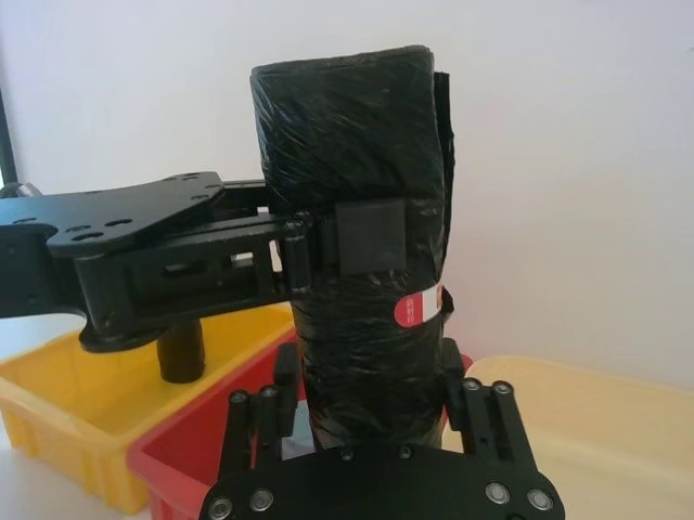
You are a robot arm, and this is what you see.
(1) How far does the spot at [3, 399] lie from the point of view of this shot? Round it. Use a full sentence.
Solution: The spot at [3, 399] has a depth from the camera of 33 cm.
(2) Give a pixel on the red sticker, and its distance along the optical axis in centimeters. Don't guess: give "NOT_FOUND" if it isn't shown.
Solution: [414, 309], 12 cm
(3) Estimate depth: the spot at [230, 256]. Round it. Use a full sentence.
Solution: The estimated depth of the spot at [230, 256] from the camera is 11 cm.
